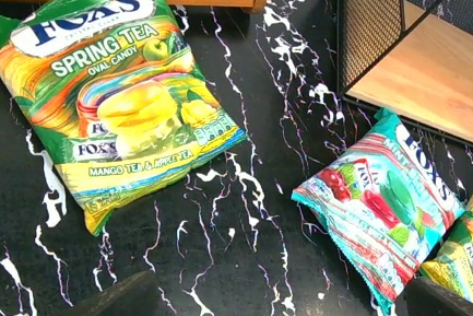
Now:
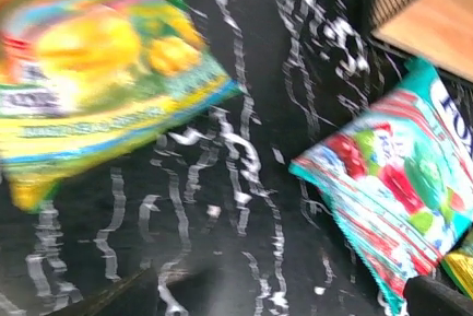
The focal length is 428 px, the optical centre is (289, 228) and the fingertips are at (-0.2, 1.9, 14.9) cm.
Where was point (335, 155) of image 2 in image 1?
[325, 184]
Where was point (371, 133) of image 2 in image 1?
[352, 166]
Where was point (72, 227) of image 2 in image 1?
[122, 247]
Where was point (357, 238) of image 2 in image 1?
[348, 250]
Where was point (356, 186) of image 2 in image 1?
[344, 207]
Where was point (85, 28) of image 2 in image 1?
[135, 96]
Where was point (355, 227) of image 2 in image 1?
[346, 241]
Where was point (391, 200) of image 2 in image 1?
[373, 218]
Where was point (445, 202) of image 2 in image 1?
[417, 219]
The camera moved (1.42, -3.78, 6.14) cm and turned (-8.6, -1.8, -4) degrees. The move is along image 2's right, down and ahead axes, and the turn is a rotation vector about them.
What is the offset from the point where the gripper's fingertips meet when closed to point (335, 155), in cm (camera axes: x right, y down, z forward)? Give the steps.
Match in image 1: (325, 184)
Lens distortion: small
Corrected for the turn = (325, 184) rotated by (8.6, 1.8, 4) degrees = (345, 121)
Parallax in y = 121 − 155 = -34 px
Pixels from centre = 121 − 228 = -107 px
Depth = (focal length × move down − pixels from centre × move ahead) ÷ parallax = (428 × (-3.78) − (-107) × 6.14) ÷ (-34) = (-1617.84 − (-656.98)) ÷ (-34) = -960.86 ÷ (-34) = 28.3 cm
Right of the camera = (x − centre x) × depth ÷ focal length = (335 − 289) × 28.3 ÷ 428 = 3.0 cm
Down from the camera = (y − centre y) × depth ÷ focal length = (155 − 228) × 28.3 ÷ 428 = -4.8 cm
Offset = (right, down, depth) − fingertips = (3.0, -4.8, 28.3) − (-0.2, 1.9, 14.9) = (3.2, -6.7, 13.4) cm
Between the fingers? no
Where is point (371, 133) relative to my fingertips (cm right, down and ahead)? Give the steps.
Match in image 1: (352, 166)
Lens distortion: small
Corrected for the turn = (352, 166) rotated by (8.6, 1.8, 4) degrees = (375, 103)
Parallax in y = 103 − 133 = -30 px
Pixels from centre = 103 − 228 = -125 px
Depth = (focal length × move down − pixels from centre × move ahead) ÷ parallax = (428 × (-3.78) − (-125) × 6.14) ÷ (-30) = (-1617.84 − (-767.5)) ÷ (-30) = -850.34 ÷ (-30) = 28.3 cm
Right of the camera = (x − centre x) × depth ÷ focal length = (371 − 289) × 28.3 ÷ 428 = 5.4 cm
Down from the camera = (y − centre y) × depth ÷ focal length = (133 − 228) × 28.3 ÷ 428 = -6.3 cm
Offset = (right, down, depth) − fingertips = (5.4, -6.3, 28.3) − (-0.2, 1.9, 14.9) = (5.6, -8.2, 13.4) cm
Between the fingers? no
